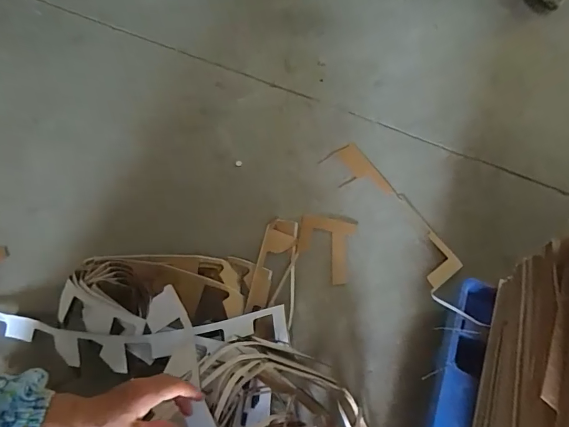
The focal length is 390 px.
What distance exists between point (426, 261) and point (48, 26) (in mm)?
1271

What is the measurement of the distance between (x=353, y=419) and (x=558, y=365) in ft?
1.283

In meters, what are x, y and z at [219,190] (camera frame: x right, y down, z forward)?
(-0.180, -0.064, 1.064)

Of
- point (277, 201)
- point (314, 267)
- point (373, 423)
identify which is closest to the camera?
point (373, 423)

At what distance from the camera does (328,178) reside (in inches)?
42.20

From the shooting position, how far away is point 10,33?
1126 mm

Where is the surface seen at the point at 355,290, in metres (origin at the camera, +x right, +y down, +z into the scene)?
(0.171, 0.184, 0.929)

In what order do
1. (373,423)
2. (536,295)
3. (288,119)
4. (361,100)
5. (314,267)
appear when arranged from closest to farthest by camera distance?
(536,295) → (373,423) → (314,267) → (288,119) → (361,100)

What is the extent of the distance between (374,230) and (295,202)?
22.1 cm

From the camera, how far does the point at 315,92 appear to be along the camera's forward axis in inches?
53.78

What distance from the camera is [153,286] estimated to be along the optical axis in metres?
0.877

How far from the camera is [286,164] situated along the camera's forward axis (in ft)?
3.561

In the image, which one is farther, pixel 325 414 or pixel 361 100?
pixel 361 100

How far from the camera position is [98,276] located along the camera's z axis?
0.827 m

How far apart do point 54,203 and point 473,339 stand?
3.531 feet

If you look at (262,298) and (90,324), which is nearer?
(90,324)

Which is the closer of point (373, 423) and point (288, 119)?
point (373, 423)

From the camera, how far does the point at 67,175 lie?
1.115 m

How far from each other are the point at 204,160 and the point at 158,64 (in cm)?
36.9

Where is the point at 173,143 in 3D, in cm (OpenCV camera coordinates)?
(-34.1, -21.6, 119.2)

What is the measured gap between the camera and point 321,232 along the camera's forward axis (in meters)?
0.997

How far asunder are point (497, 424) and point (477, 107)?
0.921 metres

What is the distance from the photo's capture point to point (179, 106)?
3.923 ft
